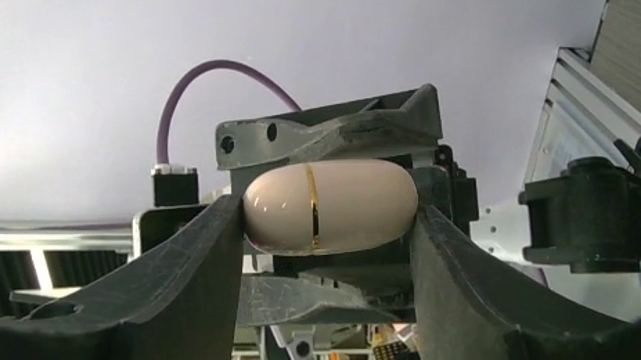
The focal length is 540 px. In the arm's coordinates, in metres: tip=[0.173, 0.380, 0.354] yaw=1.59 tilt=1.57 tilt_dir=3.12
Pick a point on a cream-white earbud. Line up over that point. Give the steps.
Cream-white earbud: pixel (319, 208)
Spot straight below the gripper: right of the picture
Gap right in the picture ≈ 0.014 m, ignoring height (the point only appears left of the landing spot because of the viewpoint)
Gap up in the picture ≈ -0.008 m
Picture right, in the arm's axes = (cos(yaw), sin(yaw)) = (cos(1.59), sin(1.59)) = (-0.019, 1.000)
Picture up, in the arm's axes = (-sin(yaw), cos(yaw)) = (-1.000, -0.019)
Move = gap right × picture right + gap up × picture up = 0.014 × (-0.019, 1.000) + (-0.008) × (-1.000, -0.019) = (0.008, 0.014) m
Target = tip + move = (0.173, 0.380) + (0.008, 0.014) = (0.181, 0.394) m
Distance to move = √(0.008² + 0.014²) = 0.016 m
Lined up before moving (within 0.02 m)? 0.016 < 0.02, so yes
